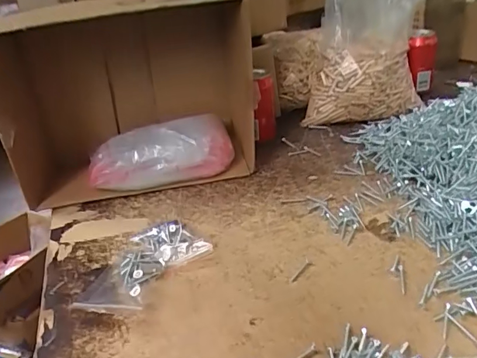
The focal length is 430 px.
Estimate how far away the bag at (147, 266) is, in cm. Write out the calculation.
Edges: (77, 309), (183, 223)
Real span ≈ 14.3 cm
Span in pixels = √((183 - 77)² + (309 - 223)²) = 136 px
Depth = focal length × real span / span in pixels = 430 × 14.3 / 136 = 45.2 cm
